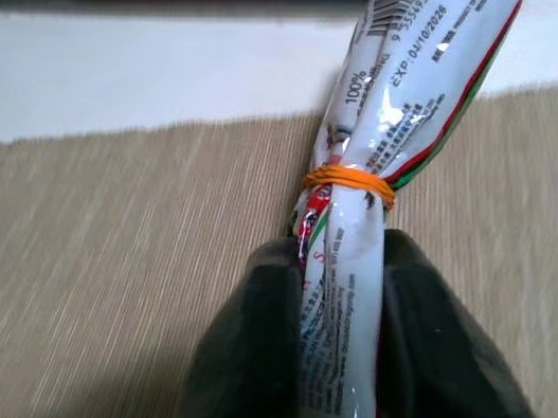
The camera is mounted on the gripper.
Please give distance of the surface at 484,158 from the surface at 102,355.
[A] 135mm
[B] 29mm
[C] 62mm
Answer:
A
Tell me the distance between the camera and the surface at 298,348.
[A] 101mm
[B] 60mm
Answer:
B
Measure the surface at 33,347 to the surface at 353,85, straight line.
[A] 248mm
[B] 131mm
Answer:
B
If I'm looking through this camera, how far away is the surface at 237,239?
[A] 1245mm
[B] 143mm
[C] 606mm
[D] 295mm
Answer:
B
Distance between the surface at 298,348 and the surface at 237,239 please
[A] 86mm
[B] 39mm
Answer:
A
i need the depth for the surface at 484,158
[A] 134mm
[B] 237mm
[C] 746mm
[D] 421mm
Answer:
A
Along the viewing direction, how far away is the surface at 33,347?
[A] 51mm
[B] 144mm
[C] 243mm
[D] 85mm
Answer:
B
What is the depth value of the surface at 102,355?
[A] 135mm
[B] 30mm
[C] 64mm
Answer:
A
